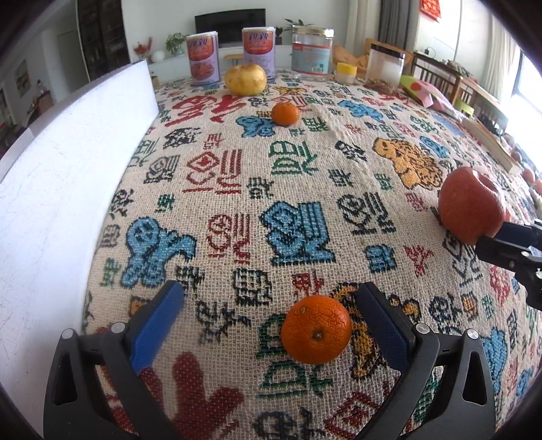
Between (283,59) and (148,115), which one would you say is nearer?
(148,115)

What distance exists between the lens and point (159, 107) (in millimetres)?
279

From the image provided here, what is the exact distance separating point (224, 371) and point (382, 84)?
1.754ft

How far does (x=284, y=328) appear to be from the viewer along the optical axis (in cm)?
8.3

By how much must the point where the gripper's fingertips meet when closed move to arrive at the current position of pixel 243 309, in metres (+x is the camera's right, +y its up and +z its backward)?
(-0.013, -0.010, 0.026)

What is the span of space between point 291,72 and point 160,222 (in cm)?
41.4

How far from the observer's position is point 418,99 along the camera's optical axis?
12.82 inches

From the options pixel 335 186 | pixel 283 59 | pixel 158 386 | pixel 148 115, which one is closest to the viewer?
pixel 158 386

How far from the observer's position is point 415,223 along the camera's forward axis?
136 millimetres

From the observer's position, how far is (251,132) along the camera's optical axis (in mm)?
209

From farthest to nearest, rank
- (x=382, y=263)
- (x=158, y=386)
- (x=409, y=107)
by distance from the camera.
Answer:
(x=409, y=107), (x=382, y=263), (x=158, y=386)

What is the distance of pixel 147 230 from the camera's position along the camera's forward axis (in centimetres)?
13.3

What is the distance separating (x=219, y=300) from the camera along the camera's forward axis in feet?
0.349

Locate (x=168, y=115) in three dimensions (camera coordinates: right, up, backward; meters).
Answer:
(-0.146, 0.158, -0.252)

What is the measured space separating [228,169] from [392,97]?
0.419 m

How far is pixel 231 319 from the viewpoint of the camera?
3.95 inches

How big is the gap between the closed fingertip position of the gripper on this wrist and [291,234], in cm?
3.2

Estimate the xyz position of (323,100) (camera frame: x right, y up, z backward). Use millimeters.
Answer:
(85, 191, -275)

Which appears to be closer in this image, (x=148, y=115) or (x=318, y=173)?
(x=318, y=173)

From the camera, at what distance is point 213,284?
11.2 centimetres

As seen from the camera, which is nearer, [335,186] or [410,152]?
[335,186]

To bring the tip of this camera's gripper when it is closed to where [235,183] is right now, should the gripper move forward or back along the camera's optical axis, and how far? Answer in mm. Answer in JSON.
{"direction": "forward", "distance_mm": 30}

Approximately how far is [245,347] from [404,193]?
6.75 inches

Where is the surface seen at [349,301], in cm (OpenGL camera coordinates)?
(4.5, -4.3, -10.5)

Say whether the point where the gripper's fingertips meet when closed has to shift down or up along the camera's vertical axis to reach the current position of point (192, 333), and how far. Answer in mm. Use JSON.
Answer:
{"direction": "down", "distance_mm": 23}

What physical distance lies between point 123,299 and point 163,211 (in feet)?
0.235

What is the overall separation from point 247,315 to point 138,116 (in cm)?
25.4
